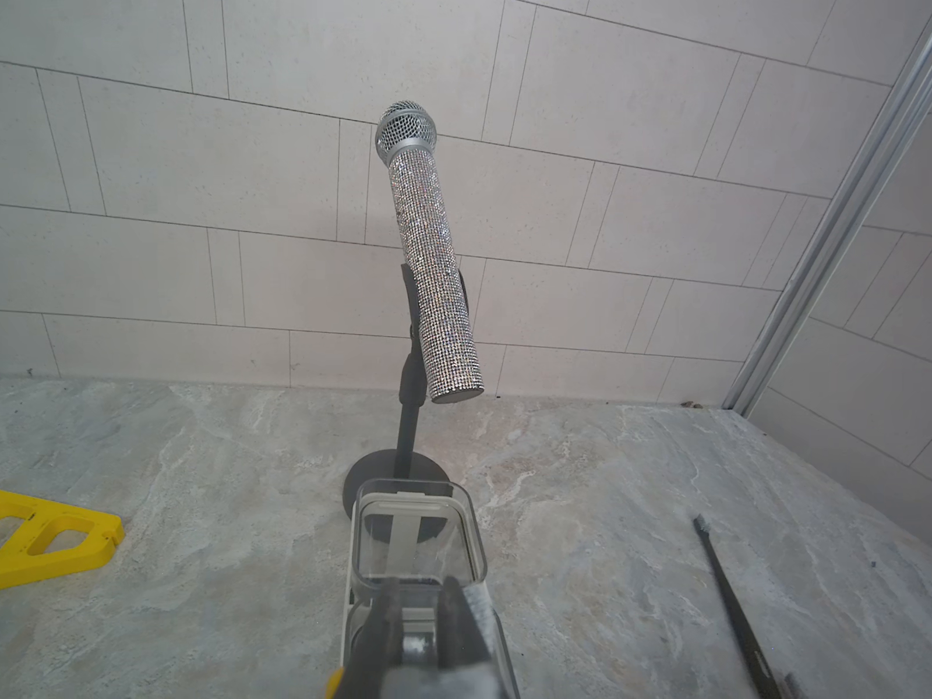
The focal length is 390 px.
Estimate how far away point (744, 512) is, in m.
0.449
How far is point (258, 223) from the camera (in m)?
0.479
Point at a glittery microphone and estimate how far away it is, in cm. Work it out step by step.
Pixel: (408, 132)
Opposite edges: (398, 102), (455, 401)
Size in pixels = sqrt((455 - 398)^2 + (401 - 102)^2) = 304 px
True size: about 21.8 cm
Distance from the camera = focal length * true size / size in pixels = 390 * 21.8 / 304 = 28.0 cm
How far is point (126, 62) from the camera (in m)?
0.398
